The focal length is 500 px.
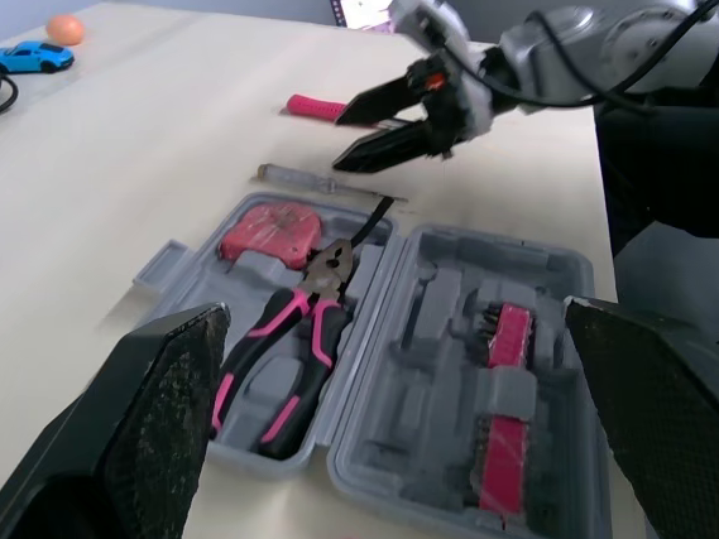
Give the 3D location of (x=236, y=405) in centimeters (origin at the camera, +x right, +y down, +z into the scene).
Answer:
(-5.9, 6.6, 24.0)

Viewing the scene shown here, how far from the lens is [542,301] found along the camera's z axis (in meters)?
0.301

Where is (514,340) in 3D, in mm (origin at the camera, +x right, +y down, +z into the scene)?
(83, 38, 267)

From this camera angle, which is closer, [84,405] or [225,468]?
[84,405]

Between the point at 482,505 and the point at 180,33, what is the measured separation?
718 millimetres

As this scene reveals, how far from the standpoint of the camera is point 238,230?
333mm

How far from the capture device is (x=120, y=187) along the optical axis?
0.394 meters

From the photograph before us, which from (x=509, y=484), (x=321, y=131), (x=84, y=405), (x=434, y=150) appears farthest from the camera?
(x=321, y=131)

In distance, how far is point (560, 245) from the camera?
0.354m

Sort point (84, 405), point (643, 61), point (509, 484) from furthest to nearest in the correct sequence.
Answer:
point (643, 61), point (509, 484), point (84, 405)

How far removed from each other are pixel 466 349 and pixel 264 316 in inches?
4.49

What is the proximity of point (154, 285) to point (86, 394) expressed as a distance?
0.810 ft

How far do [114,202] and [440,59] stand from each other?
0.260 m

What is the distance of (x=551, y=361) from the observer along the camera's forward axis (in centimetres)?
26.3

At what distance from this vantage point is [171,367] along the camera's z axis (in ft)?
0.234

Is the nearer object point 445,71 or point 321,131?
point 445,71

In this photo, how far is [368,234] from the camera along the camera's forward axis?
1.116 ft

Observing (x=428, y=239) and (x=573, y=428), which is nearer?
(x=573, y=428)

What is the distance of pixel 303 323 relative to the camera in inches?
11.09

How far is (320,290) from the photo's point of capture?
11.55 inches

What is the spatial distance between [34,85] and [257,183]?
35.4cm

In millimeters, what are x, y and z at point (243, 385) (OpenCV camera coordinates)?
(-58, 59, 248)

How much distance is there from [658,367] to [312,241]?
0.881 feet
